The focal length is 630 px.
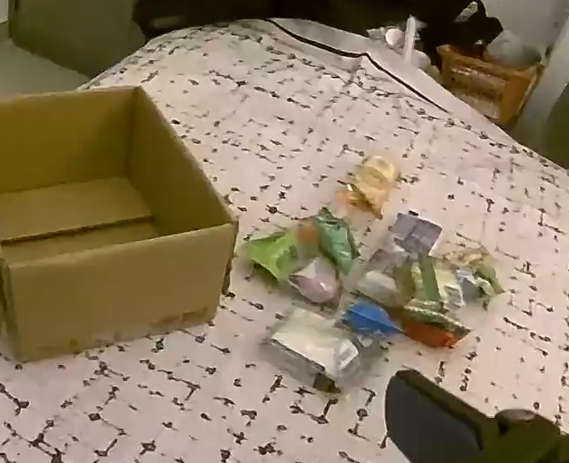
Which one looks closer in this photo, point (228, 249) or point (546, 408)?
point (228, 249)

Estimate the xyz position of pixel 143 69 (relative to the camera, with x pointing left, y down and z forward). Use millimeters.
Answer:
(161, -190, 696)

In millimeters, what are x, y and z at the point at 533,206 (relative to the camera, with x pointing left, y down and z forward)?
(-280, -27, 658)

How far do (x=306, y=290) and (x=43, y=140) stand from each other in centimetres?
24.9

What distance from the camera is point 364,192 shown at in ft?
1.902

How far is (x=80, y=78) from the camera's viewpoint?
158.6 cm

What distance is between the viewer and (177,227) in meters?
0.477

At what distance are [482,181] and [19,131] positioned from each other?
478mm

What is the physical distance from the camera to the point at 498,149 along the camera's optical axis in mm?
747

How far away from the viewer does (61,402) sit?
1.213 ft

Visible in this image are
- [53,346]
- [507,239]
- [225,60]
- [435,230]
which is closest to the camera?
[53,346]

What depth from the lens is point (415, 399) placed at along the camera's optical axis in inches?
4.82

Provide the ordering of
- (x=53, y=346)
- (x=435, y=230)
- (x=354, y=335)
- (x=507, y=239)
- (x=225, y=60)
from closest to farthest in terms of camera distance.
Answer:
(x=53, y=346) → (x=354, y=335) → (x=435, y=230) → (x=507, y=239) → (x=225, y=60)

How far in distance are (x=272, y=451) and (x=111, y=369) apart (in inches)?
4.79

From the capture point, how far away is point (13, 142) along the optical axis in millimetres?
477

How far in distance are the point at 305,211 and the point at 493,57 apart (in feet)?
1.584

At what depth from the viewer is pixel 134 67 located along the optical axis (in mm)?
690

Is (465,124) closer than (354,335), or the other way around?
(354,335)

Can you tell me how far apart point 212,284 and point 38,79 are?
1.341 meters

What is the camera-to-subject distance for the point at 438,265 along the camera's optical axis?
18.93 inches

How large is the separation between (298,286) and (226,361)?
0.091 m

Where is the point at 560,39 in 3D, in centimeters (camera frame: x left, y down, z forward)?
(-37.3, -24.8, 74.3)
